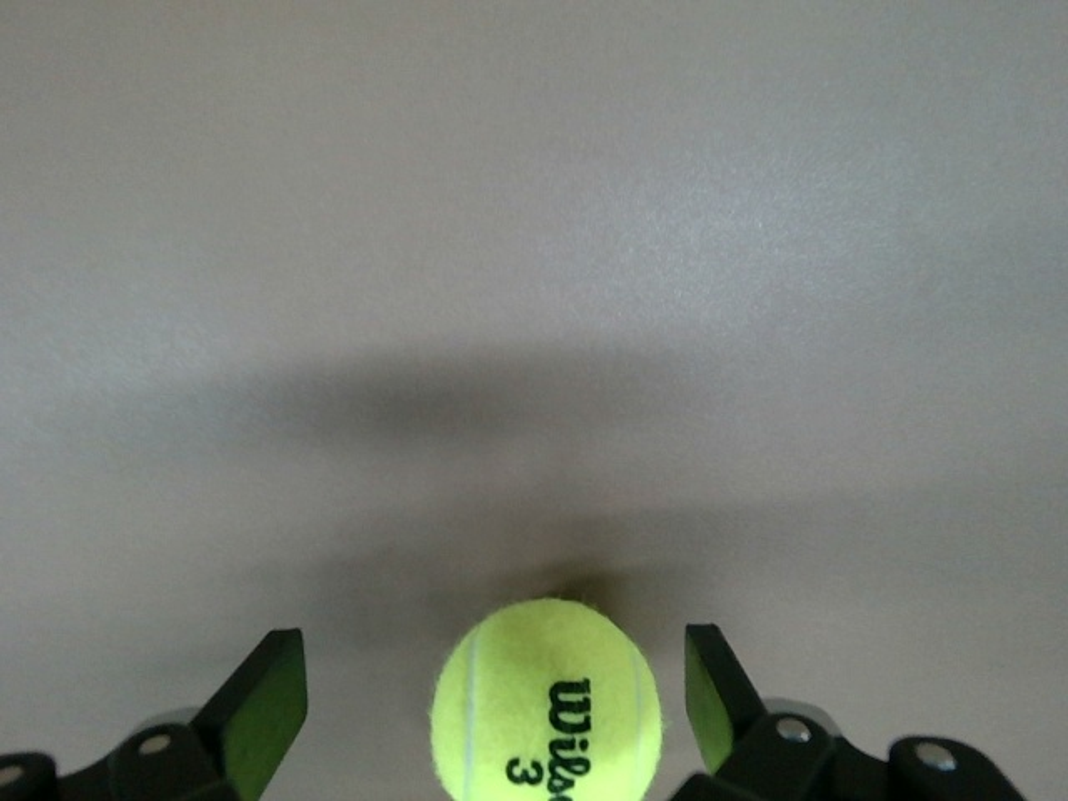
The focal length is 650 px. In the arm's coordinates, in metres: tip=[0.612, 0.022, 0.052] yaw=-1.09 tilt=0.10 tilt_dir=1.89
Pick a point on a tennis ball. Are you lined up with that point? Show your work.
Tennis ball: pixel (544, 700)
Going straight down, the gripper lands at: (503, 612)
Offset right in the image ≈ 0.012 m
Offset up in the image ≈ -0.016 m
Image right, in the arm's axes = (cos(yaw), sin(yaw)) = (cos(-1.09), sin(-1.09)) = (0.462, -0.887)
Image up, in the arm's axes = (-sin(yaw), cos(yaw)) = (0.887, 0.462)
Move = offset right · image right + offset up · image up = 0.012 · (0.462, -0.887) + (-0.016) · (0.887, 0.462) = (-0.009, -0.018) m
Target = tip + move = (0.612, 0.022) + (-0.009, -0.018) = (0.603, 0.004) m
Distance to move = √((-0.009)² + (-0.018)²) = 0.02012 m
Lined up (within 0.02 m)? 0.02012 ≥ 0.02, so no
